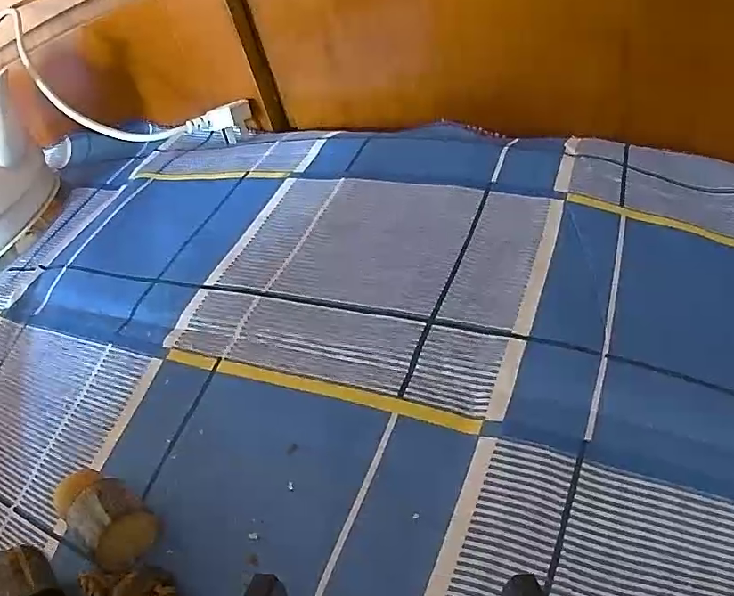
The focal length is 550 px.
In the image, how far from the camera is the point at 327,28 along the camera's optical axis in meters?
0.375

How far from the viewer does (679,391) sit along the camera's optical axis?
7.83 inches

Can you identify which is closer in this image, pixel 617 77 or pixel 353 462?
pixel 353 462

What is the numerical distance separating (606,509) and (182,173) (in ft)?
1.253

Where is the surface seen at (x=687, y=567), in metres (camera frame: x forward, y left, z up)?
(0.150, -0.113, -0.088)

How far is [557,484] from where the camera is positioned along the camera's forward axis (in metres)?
0.183

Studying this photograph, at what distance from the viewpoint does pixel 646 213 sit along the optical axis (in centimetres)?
28.0

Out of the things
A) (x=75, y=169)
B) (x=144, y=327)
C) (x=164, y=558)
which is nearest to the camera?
(x=164, y=558)

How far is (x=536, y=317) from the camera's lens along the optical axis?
0.241 meters

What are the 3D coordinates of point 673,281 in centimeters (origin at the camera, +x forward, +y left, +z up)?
(24.2, -15.0, 1.6)

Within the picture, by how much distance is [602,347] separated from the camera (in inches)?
8.73

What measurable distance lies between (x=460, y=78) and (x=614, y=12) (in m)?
0.120

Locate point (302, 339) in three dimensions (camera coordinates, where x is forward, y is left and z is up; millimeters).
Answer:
(260, 31, -20)

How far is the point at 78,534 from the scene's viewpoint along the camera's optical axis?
0.181 meters

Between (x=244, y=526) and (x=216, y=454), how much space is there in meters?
0.039

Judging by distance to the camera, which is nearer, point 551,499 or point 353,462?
point 551,499

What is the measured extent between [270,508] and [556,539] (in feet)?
0.362

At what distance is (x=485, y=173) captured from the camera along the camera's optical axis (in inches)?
12.79

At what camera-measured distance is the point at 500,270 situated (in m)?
0.266

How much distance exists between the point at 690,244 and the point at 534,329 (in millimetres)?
111

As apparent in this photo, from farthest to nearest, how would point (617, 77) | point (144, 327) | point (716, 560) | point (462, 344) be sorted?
point (617, 77) > point (144, 327) > point (462, 344) > point (716, 560)

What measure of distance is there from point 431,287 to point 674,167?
7.42 inches

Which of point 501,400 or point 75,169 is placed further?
point 75,169
